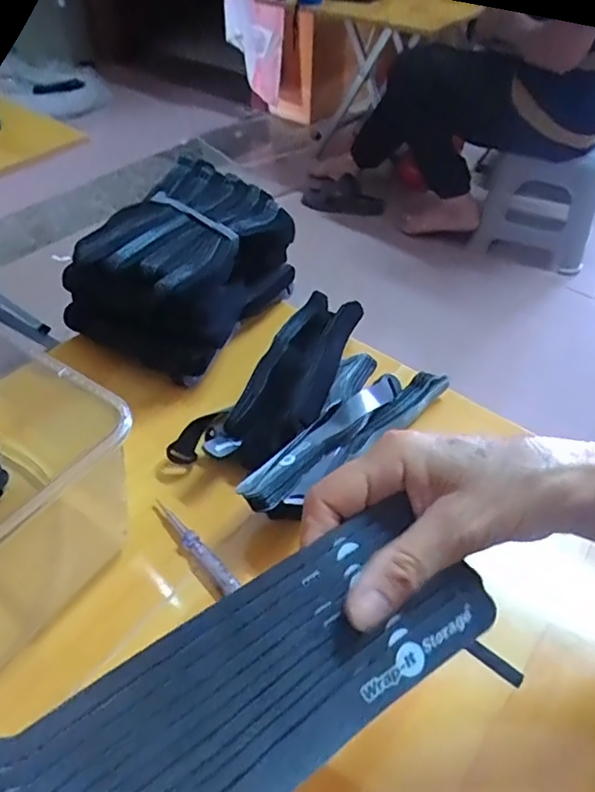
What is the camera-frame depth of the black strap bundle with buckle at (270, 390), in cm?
52.8
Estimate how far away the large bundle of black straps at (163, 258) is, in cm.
59.7
